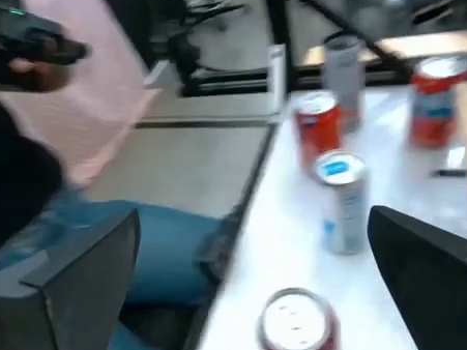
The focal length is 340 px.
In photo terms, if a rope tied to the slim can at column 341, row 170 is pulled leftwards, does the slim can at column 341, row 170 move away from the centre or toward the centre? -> toward the centre
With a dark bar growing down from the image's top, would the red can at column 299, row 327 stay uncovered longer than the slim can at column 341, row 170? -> yes
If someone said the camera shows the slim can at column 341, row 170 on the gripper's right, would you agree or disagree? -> agree
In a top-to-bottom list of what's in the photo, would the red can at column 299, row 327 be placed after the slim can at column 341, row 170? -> yes
